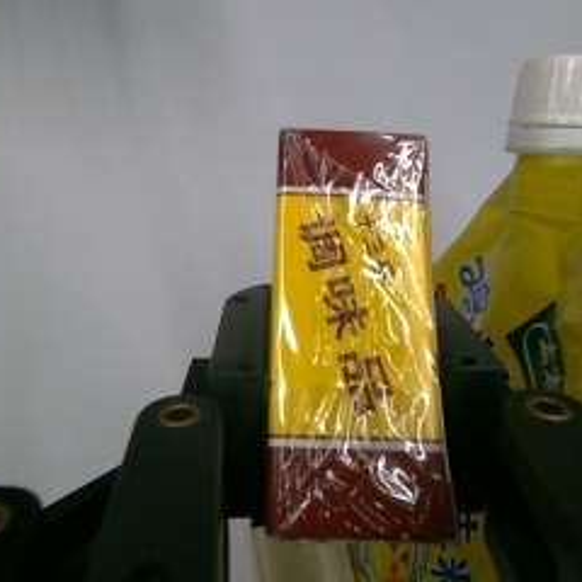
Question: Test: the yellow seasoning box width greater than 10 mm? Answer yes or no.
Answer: yes

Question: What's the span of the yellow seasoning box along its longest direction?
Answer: 64 mm

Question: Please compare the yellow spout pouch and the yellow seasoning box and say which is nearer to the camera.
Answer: the yellow seasoning box

